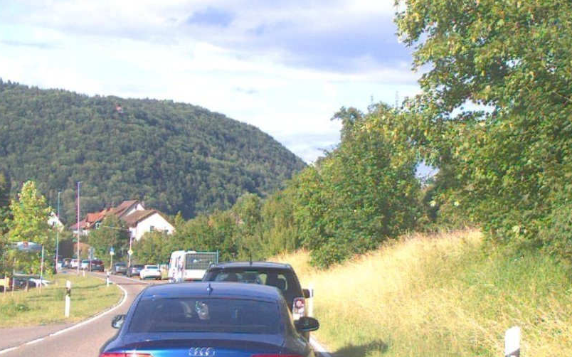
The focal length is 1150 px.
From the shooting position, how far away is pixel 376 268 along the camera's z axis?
4186 cm

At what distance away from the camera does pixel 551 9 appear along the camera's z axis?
73.5 feet

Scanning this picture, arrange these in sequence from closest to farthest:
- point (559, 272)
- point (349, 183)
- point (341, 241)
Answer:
point (559, 272)
point (349, 183)
point (341, 241)

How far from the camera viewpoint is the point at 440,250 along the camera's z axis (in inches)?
1740

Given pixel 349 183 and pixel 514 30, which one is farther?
pixel 349 183

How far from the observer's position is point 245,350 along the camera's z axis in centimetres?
826

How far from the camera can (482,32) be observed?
2329 centimetres

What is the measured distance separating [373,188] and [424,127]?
28.5 meters

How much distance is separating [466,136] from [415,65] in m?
3.04

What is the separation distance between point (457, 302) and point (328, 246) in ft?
113

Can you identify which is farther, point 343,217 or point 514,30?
point 343,217

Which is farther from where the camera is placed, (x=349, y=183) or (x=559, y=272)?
(x=349, y=183)

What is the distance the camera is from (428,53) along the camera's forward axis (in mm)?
25624

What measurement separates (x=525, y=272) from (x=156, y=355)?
16900 mm

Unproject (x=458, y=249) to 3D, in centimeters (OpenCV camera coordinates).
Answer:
(618, 243, 4094)

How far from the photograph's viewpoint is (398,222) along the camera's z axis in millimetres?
64293

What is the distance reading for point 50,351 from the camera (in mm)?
20521

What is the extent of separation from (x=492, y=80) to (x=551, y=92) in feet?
9.92

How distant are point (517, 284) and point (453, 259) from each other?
1160 centimetres

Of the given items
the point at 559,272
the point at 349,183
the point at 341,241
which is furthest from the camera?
the point at 341,241

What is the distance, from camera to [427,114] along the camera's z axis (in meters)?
26.8

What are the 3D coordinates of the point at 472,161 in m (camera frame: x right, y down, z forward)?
(4.54, -0.38, 27.97)

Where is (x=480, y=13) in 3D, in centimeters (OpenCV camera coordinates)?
(408, -329, 2438)
